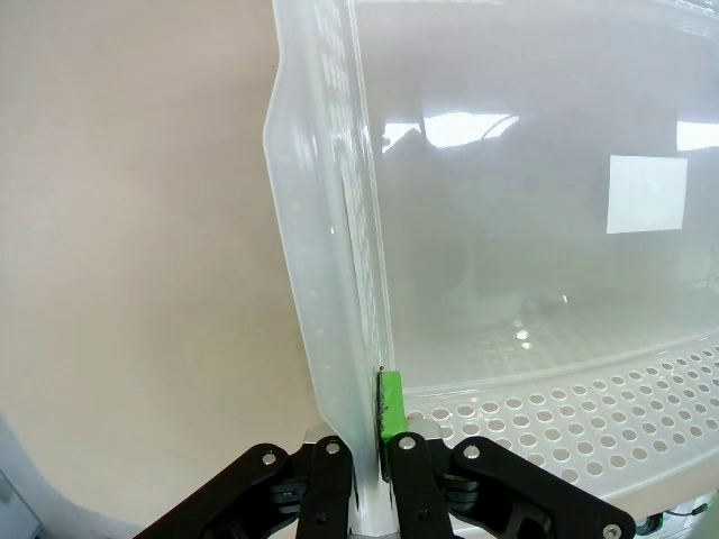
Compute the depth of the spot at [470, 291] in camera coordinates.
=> 18.5 centimeters.
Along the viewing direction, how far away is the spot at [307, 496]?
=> 8.5 centimeters.
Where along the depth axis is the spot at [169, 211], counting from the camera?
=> 18.6 centimeters.
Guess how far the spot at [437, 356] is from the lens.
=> 20.0 centimeters.
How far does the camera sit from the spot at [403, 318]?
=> 19.2 centimeters.
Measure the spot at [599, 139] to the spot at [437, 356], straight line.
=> 13.1 centimeters.
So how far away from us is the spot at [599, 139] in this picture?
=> 15.3 centimeters.
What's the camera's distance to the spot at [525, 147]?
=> 15.8 centimeters.
